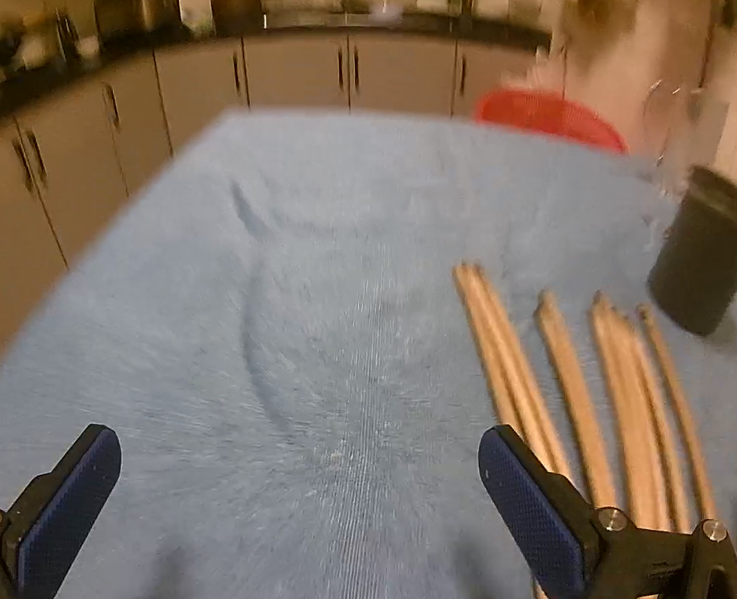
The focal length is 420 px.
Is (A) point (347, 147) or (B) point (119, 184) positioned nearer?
(A) point (347, 147)

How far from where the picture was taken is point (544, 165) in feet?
1.440

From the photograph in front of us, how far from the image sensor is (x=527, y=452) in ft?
0.314

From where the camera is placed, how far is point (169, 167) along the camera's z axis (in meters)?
0.384

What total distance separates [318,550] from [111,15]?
5.666 ft

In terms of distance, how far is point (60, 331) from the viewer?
0.671ft

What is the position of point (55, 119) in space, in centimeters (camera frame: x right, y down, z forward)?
(-78.1, -47.8, 79.6)

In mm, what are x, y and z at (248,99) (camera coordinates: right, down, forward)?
(-409, -726, 1364)

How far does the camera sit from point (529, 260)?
290 mm

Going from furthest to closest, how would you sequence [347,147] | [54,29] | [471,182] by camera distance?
[54,29] > [347,147] > [471,182]

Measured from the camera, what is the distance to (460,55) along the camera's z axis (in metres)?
1.239

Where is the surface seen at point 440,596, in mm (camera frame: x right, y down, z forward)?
(31, 106, 125)

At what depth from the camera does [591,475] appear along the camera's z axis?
161 mm

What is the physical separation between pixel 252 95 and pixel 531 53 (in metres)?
1.002

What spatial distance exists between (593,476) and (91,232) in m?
1.299

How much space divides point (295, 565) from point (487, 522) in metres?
0.077

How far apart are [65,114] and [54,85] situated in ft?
0.307

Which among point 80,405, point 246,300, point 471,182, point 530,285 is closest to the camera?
point 80,405

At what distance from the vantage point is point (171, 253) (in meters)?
0.270

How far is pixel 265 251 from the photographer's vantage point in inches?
10.90

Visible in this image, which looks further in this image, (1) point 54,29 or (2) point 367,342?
(1) point 54,29

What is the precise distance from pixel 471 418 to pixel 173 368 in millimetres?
148

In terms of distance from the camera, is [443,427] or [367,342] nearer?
[443,427]
